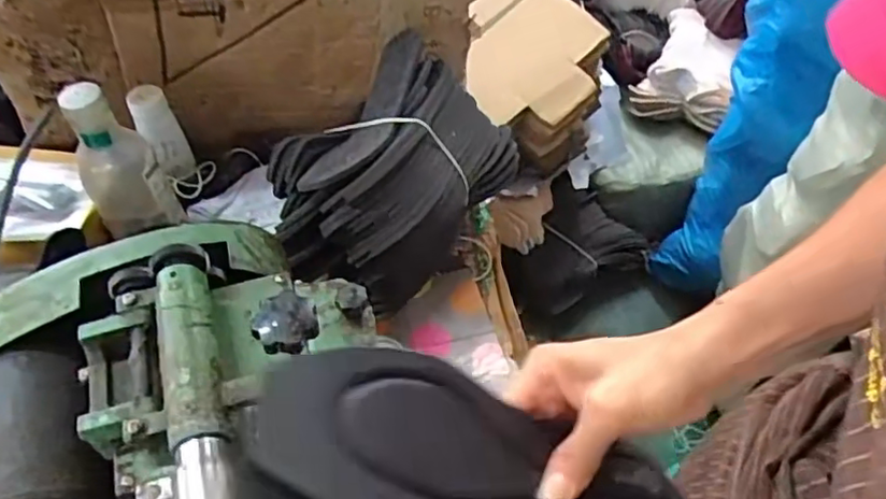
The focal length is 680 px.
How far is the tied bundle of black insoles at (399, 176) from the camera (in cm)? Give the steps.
Edge pixels: (292, 273), (476, 103)
Physical size ≈ 26.8 cm
Apparent size = sqrt((476 - 292)^2 + (273 - 103)^2) = 251 px
Depth = focal length * physical size / apparent size = 680 * 26.8 / 251 = 72.6 cm
